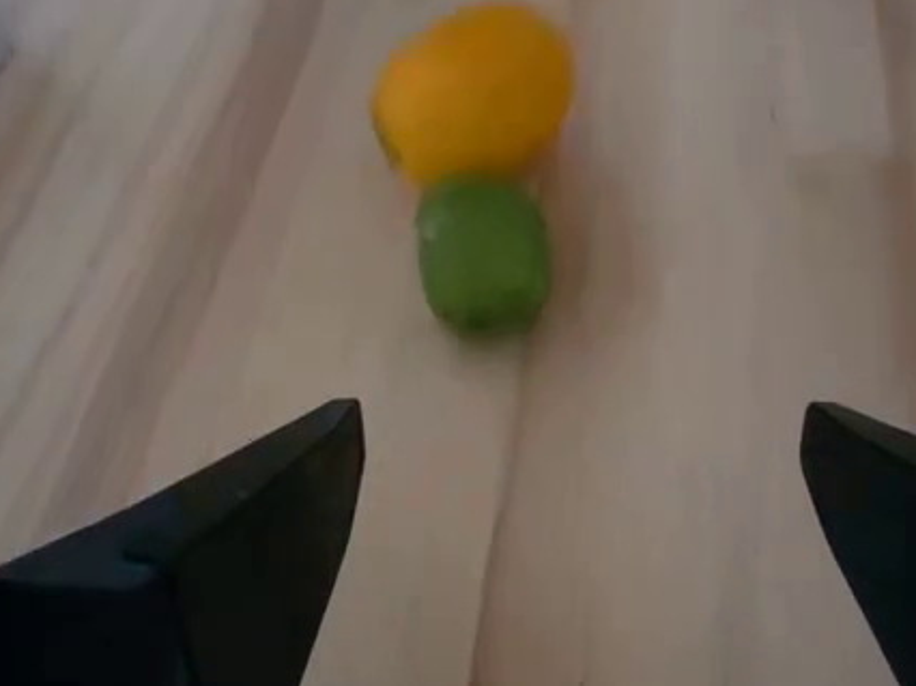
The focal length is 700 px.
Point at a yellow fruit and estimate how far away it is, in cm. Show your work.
Position in the image: (476, 84)
Edge pixels: (372, 104), (572, 79)
Apparent span = √((572 − 372)² + (104 − 79)²) = 202 px
Real span ≈ 7.0 cm
Depth = focal length × real span / apparent span = 700 × 7.0 / 202 = 24.3 cm
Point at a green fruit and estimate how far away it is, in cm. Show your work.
Position in the image: (480, 224)
Edge pixels: (483, 175), (483, 332)
Apparent span = 332 − 175 = 157 px
Real span ≈ 5.0 cm
Depth = focal length × real span / apparent span = 700 × 5.0 / 157 = 22.3 cm
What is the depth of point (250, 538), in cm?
7.2
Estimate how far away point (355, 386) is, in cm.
23.1
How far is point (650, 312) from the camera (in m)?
0.240
